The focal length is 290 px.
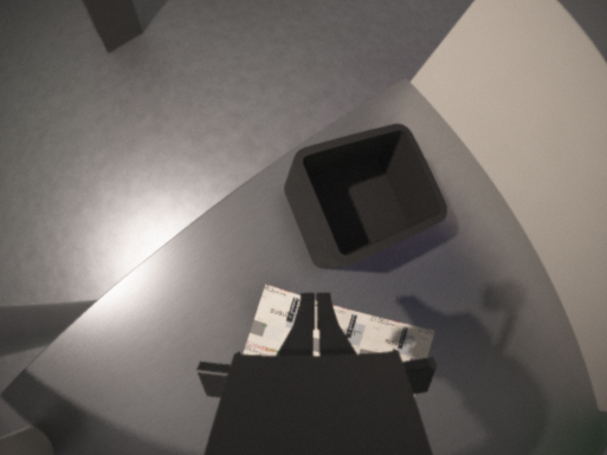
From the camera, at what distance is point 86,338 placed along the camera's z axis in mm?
241

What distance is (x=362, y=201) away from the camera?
1.056 ft

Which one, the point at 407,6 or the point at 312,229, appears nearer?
the point at 312,229

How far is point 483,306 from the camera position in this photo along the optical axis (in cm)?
33.0

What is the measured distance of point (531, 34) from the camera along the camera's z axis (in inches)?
9.33

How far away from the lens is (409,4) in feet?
5.607

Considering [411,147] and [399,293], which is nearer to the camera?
[411,147]

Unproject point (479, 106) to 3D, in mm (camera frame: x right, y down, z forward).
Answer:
(300, -201, 395)

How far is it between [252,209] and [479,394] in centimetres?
39.5

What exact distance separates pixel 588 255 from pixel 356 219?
1.575 feet

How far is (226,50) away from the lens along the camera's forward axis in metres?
1.327

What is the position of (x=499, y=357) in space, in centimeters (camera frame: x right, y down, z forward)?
(28.2, 19.4, 32.1)

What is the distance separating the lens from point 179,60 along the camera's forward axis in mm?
1268

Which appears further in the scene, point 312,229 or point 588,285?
point 588,285

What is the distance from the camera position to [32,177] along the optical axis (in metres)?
1.014

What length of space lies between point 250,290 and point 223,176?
1.001 metres

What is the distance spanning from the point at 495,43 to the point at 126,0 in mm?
1683

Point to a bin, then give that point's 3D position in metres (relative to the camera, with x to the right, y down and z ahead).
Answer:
[362, 194], at (0.068, -0.038, 0.324)
